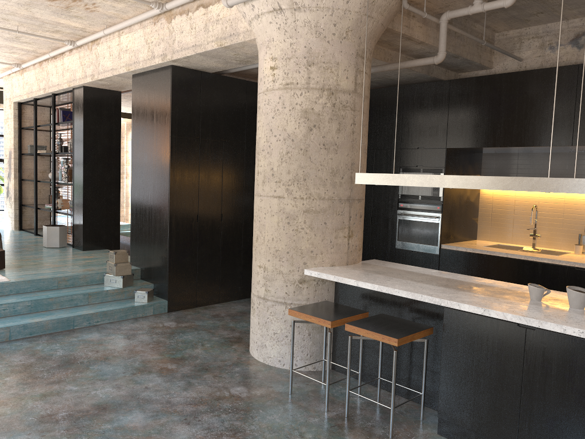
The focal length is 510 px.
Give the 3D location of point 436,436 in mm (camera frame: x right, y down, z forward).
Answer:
(988, 1489, 3471)

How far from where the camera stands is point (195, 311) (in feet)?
21.0

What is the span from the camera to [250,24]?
4709mm

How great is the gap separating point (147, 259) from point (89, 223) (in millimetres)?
2010

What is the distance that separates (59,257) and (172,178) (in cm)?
247

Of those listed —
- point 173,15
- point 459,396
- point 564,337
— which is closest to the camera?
point 564,337

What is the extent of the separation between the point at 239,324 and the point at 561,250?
4.09 m

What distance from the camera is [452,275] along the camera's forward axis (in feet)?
14.2

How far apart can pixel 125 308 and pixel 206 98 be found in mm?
2754

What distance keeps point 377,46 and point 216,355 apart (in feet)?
12.9

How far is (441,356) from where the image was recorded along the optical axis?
3.45 metres

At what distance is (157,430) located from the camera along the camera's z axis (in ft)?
11.2

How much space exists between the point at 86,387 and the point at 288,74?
3086 mm

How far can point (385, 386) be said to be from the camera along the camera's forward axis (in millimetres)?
4200

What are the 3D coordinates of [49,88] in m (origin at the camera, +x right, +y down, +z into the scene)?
(-4.12, -2.21, 8.59)

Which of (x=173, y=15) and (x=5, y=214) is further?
(x=5, y=214)

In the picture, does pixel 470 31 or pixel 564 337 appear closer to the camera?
pixel 564 337

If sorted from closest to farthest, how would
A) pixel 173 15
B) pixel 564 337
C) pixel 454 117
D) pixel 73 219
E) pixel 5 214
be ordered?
1. pixel 564 337
2. pixel 173 15
3. pixel 454 117
4. pixel 73 219
5. pixel 5 214

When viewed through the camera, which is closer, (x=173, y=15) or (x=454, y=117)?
(x=173, y=15)

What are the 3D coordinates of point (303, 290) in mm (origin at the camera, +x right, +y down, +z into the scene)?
(94, 634, 4517)

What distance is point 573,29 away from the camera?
6220mm

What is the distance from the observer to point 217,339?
17.6 ft

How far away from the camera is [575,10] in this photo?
233 inches
